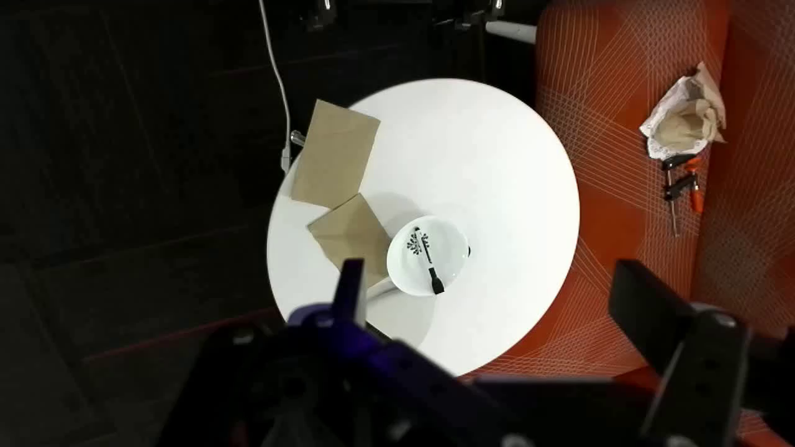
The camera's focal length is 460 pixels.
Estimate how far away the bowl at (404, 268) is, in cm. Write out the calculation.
Real size ≈ 14.4 cm
Edges: (399, 289), (451, 223)
Size in pixels = sqrt((451 - 399)^2 + (289 - 223)^2) = 84 px
Depth = focal length * real size / size in pixels = 460 * 14.4 / 84 = 78.9 cm
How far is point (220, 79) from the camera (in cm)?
126.1
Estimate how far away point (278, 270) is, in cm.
76.9
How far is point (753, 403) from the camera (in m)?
0.115
